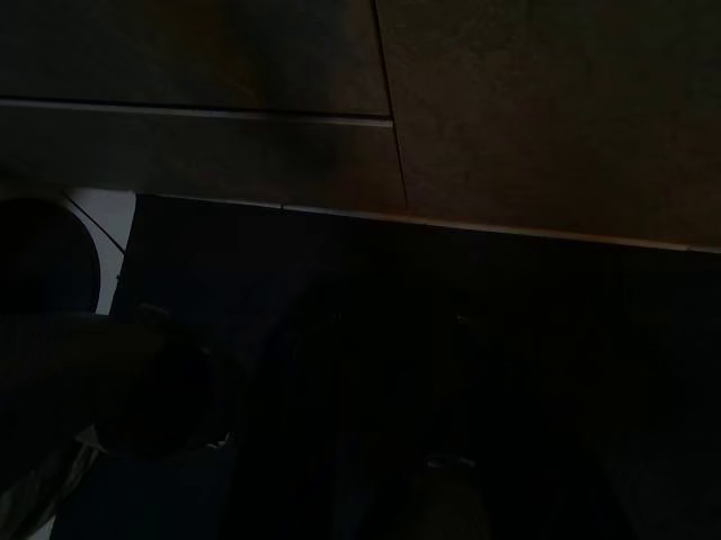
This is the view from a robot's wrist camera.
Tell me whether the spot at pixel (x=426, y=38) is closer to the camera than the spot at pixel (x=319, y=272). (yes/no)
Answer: Yes
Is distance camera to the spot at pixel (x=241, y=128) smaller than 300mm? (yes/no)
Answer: No
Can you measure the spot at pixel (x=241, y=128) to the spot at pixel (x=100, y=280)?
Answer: 504mm
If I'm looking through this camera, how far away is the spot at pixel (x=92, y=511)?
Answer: 662mm
